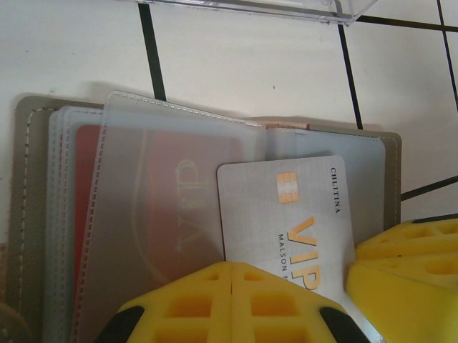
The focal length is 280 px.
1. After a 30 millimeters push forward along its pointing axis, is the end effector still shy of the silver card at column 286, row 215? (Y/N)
N
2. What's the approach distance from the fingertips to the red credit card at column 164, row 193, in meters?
0.006
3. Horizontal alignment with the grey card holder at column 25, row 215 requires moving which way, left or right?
left
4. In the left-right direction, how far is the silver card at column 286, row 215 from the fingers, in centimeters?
2.0 right
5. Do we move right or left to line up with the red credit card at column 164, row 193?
left
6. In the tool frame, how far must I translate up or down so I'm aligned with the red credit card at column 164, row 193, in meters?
0.028 up
